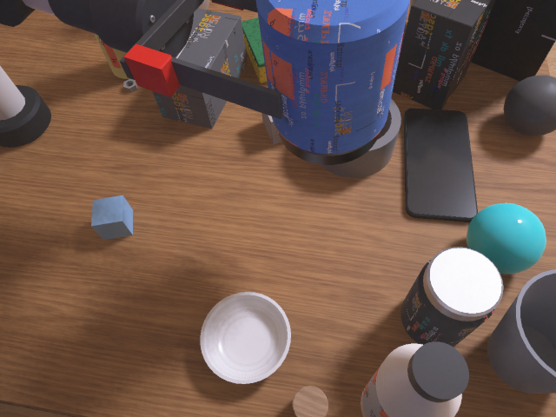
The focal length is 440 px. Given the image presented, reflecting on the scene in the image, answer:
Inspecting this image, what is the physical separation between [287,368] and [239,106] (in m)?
0.327

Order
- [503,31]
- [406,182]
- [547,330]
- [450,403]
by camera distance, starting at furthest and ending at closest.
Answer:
[503,31]
[406,182]
[547,330]
[450,403]

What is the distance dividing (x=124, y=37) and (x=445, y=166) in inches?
13.86

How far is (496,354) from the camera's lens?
14.59 inches

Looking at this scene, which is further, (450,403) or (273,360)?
(273,360)

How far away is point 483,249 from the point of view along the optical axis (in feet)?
1.314

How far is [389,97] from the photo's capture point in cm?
29.0

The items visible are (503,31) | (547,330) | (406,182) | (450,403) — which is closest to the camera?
(450,403)

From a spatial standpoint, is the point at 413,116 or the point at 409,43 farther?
the point at 413,116

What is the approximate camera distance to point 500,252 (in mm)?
390

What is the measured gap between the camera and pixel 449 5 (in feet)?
1.496

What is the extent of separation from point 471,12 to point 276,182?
0.266 m

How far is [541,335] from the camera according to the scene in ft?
1.306

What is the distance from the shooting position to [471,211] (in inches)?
18.17

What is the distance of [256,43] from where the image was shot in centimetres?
57.6

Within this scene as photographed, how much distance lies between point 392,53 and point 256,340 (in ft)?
0.909

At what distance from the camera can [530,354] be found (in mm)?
305

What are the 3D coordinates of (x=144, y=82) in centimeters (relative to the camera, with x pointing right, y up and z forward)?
(-9.3, 8.8, 30.8)

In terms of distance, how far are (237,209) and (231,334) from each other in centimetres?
13.8

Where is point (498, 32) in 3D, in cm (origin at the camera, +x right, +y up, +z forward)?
(26.5, 21.2, 53.2)

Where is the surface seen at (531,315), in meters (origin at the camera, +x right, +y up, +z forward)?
(0.223, -0.094, 0.388)

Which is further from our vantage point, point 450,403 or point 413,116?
point 413,116

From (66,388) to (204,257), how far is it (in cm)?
17.2
